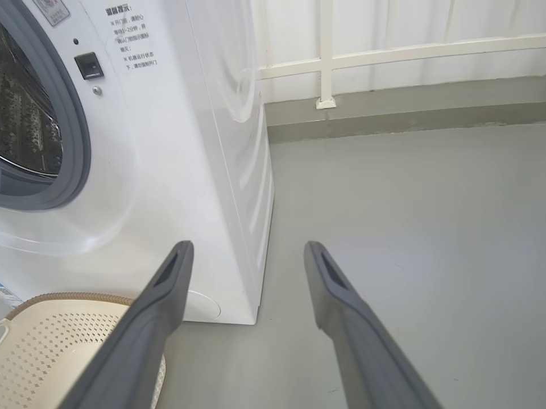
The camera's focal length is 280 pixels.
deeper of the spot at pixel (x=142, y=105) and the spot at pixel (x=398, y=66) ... the spot at pixel (x=398, y=66)
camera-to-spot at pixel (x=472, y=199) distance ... 28.2 inches
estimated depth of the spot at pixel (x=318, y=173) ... 34.6 inches
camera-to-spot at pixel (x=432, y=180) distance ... 31.3 inches
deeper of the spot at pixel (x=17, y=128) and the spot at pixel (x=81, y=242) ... the spot at pixel (x=17, y=128)
